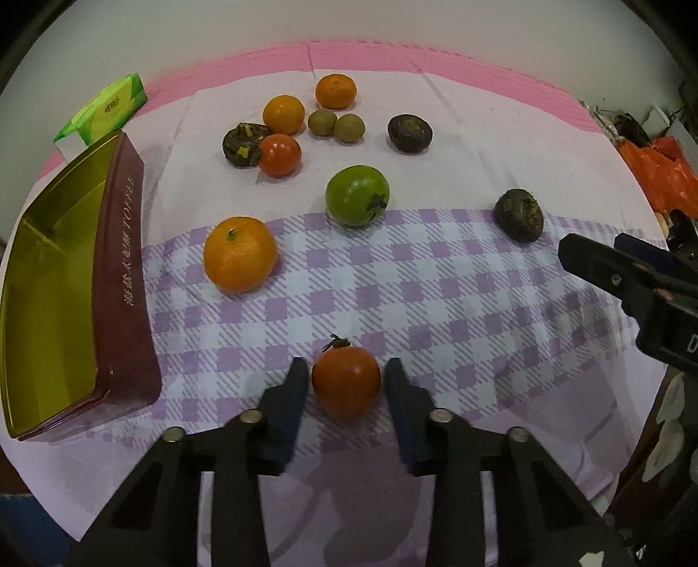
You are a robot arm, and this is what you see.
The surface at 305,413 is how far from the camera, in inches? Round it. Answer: Estimated at 5 inches.
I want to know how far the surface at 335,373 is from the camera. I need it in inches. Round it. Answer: About 4 inches.
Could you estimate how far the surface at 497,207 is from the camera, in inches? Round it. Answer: Roughly 7 inches from the viewpoint.
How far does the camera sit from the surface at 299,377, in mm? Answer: Maybe 104 millimetres.
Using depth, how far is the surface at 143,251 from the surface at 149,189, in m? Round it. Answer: About 0.07 metres.
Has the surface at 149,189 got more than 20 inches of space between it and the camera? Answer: No.
